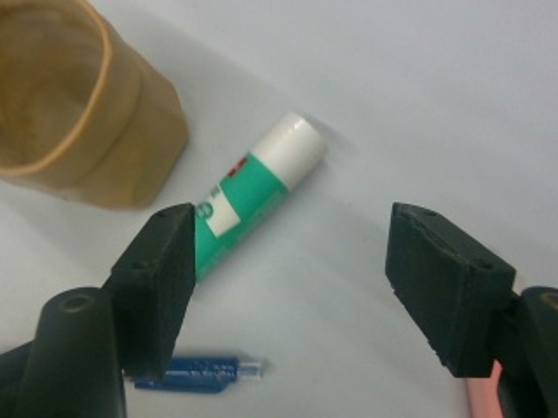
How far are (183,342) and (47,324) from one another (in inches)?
4.81

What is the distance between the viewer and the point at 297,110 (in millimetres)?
183

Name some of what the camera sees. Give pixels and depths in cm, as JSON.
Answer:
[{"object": "green-and-white glue stick", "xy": [258, 187], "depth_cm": 15.5}, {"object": "blue pen", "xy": [194, 371], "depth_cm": 16.1}, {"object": "cup", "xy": [53, 105], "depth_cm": 18.3}]

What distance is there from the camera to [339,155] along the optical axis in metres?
0.176

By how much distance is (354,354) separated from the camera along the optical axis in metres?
0.163

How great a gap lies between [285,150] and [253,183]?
0.061ft

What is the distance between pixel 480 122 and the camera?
0.559ft

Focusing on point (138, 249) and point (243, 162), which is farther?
point (243, 162)

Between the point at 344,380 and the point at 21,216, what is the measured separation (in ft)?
0.597

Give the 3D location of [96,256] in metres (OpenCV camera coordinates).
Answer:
(-0.092, 0.024, 0.185)

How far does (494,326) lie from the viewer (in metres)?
0.070

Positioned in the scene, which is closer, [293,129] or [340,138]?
[293,129]

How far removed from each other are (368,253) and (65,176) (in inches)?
4.85

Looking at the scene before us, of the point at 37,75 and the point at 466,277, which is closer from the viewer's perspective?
the point at 466,277

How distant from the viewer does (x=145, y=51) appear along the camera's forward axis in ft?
0.654

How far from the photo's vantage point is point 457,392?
0.156 metres

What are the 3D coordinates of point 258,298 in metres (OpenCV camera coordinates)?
(-0.009, 0.041, 0.172)

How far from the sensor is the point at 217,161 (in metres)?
0.184
